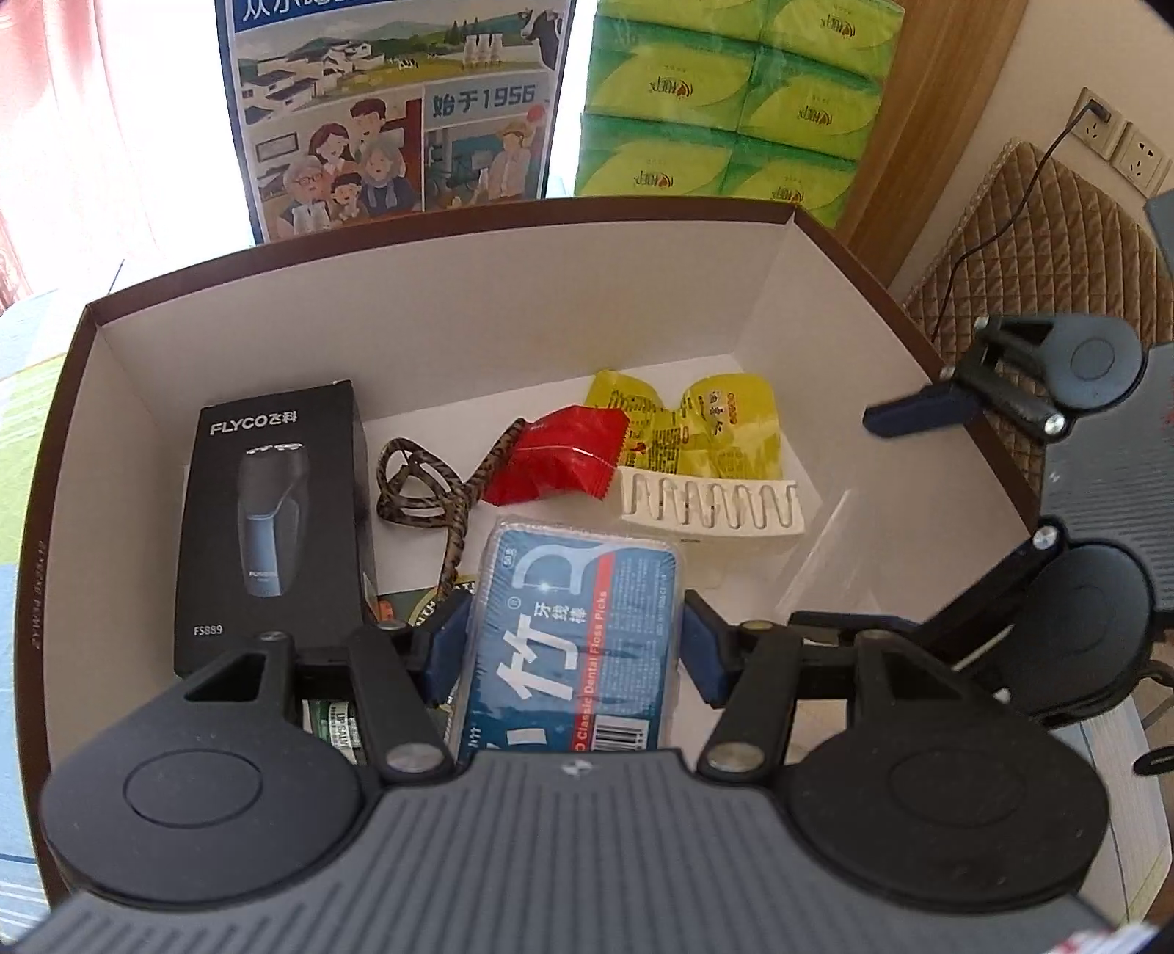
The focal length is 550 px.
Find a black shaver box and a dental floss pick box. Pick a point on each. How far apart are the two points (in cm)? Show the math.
Black shaver box: at (272, 514), depth ≈ 19.0 cm
Dental floss pick box: at (568, 623), depth ≈ 12.0 cm
Gap across the image ≈ 11.7 cm
Depth gap = 19.0 - 12.0 = 7.0 cm
Total distance = √(gap across the image² + depth gap²) = √(11.7² + 7.0²) = 13.6 cm
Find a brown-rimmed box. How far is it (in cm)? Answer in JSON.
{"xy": [441, 221], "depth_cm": 19.5}
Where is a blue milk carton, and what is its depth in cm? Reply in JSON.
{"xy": [395, 110], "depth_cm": 25.9}
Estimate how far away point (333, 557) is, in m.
0.19
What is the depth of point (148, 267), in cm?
31.9
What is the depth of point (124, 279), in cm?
31.0
